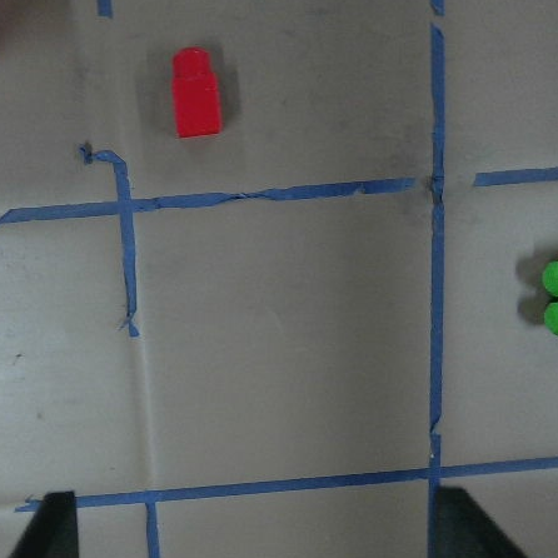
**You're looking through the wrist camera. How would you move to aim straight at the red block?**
2.1 cm left, then 17.1 cm up

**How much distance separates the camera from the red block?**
39.6 cm

